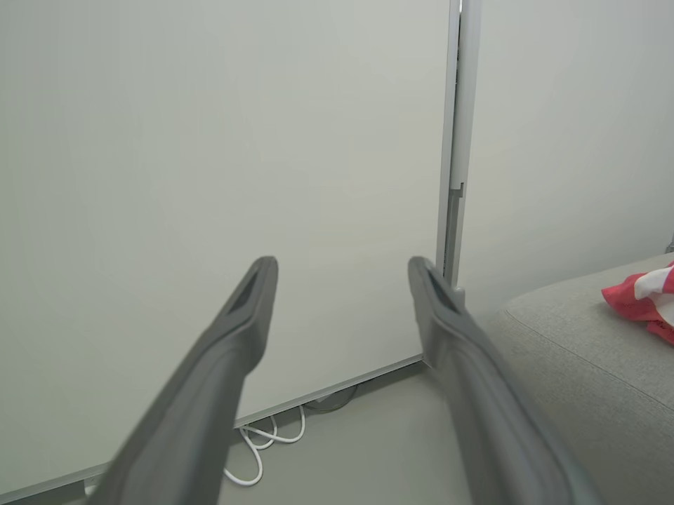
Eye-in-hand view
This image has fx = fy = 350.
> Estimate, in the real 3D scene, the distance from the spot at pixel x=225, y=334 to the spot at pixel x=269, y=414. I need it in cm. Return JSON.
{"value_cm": 73.9}
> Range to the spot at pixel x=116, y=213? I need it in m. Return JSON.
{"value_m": 0.516}
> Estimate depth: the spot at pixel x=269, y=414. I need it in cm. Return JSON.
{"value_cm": 73.5}
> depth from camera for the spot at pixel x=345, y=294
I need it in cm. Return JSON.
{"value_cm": 72.2}
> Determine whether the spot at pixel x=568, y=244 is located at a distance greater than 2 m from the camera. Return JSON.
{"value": false}
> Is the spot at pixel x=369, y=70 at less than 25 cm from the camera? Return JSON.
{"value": false}
